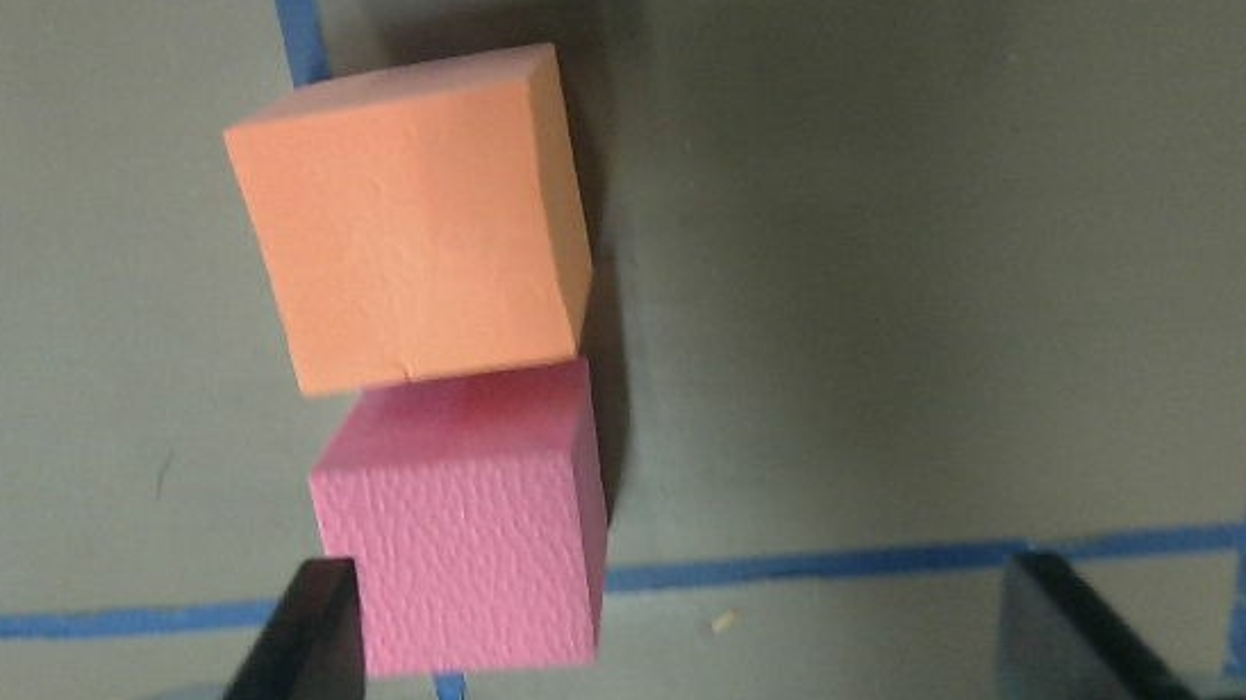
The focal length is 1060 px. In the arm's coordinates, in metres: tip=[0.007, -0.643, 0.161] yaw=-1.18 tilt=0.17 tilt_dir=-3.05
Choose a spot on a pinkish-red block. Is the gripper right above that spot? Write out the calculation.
Pinkish-red block: pixel (460, 489)
Spot straight below the gripper: (680, 288)
Gap right in the image ≈ -0.048 m
Gap up in the image ≈ -0.028 m
Image right, in the arm's axes = (cos(yaw), sin(yaw)) = (cos(-1.18), sin(-1.18)) = (0.381, -0.925)
Image up, in the arm's axes = (-sin(yaw), cos(yaw)) = (0.925, 0.381)
Move = gap right × image right + gap up × image up = -0.048 × (0.381, -0.925) + (-0.028) × (0.925, 0.381) = (-0.044, 0.034) m
Goal = tip + move = (0.007, -0.643) + (-0.044, 0.034) = (-0.037, -0.609) m
Length of the move = √((-0.044)² + 0.034²) = 0.056 m
Lined up (within 0.02 m)? 0.056 ≥ 0.02, so no
